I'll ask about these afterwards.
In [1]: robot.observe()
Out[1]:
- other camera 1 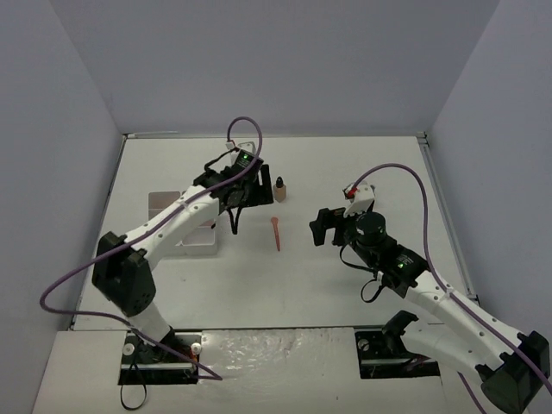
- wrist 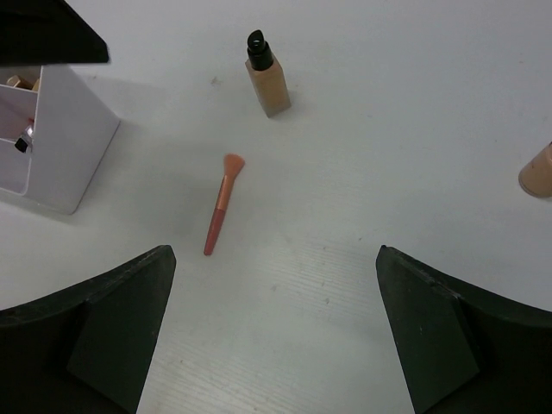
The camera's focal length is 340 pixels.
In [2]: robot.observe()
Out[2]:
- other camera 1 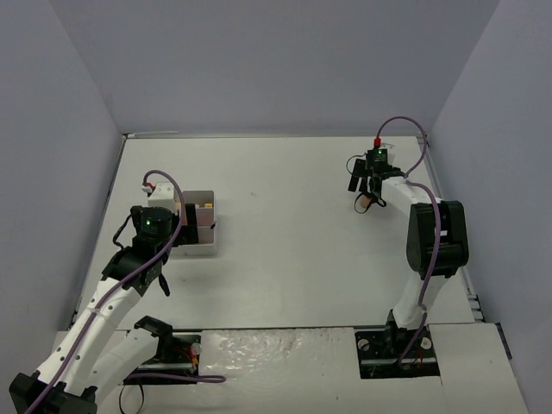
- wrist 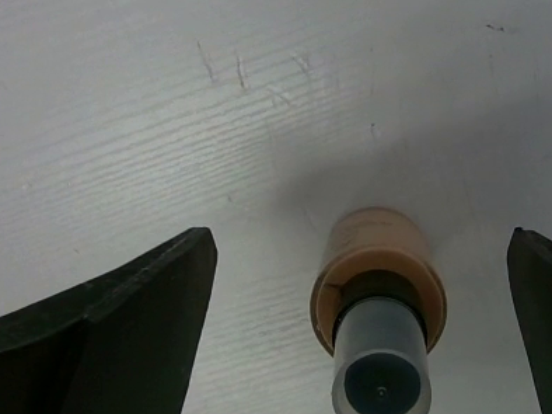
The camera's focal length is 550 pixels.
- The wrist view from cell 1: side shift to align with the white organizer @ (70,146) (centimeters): left 22.9
